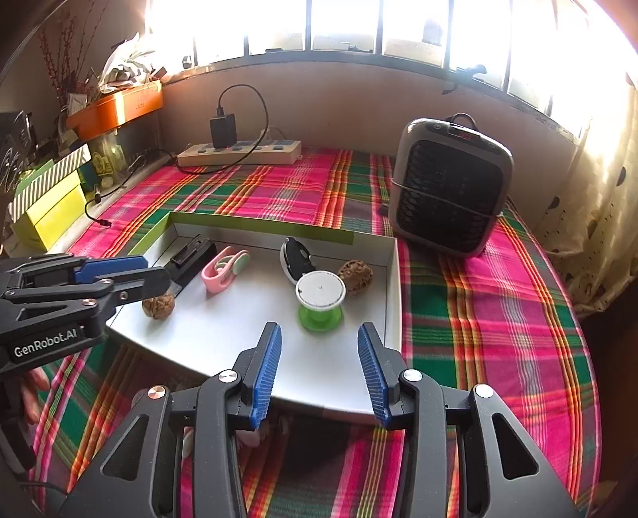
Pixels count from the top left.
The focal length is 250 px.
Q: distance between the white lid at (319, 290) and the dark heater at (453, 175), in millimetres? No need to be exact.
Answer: About 158 mm.
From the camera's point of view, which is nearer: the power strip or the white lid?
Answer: The white lid.
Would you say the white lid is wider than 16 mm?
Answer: Yes.
